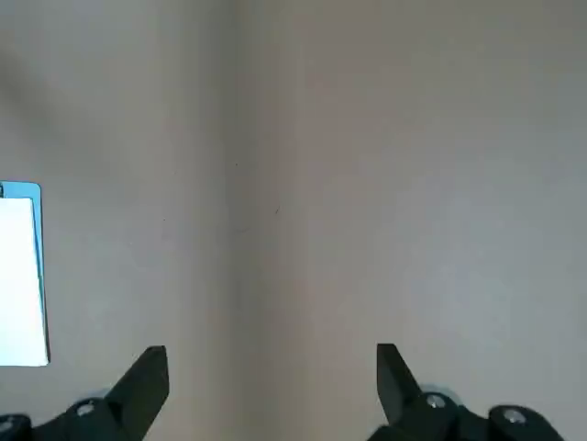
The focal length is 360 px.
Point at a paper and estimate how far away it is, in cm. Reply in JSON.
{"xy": [23, 344], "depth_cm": 61.9}
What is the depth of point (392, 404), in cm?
11.5
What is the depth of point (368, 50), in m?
0.56
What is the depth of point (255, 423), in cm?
62.4
